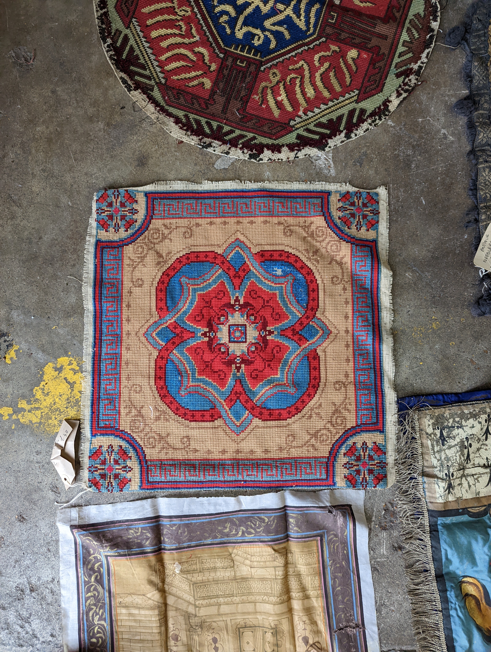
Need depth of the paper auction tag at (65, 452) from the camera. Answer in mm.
597 millimetres
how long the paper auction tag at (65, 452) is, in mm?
100 millimetres
